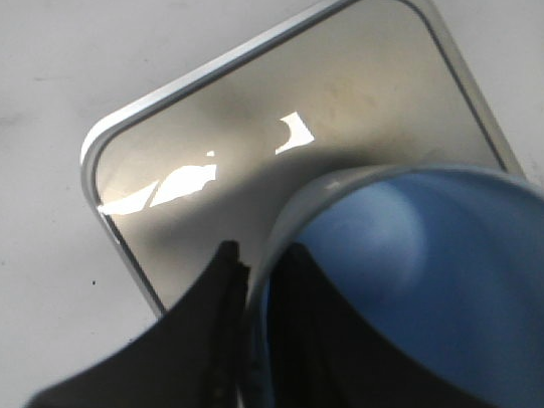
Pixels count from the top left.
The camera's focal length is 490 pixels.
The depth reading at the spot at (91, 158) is 17 cm.
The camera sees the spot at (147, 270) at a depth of 18 cm.
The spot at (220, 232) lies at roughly 18 cm from the camera.
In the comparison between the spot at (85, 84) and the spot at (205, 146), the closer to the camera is the spot at (205, 146).
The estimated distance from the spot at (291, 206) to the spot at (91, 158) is 7 cm.
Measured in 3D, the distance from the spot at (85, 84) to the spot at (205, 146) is 7 cm.
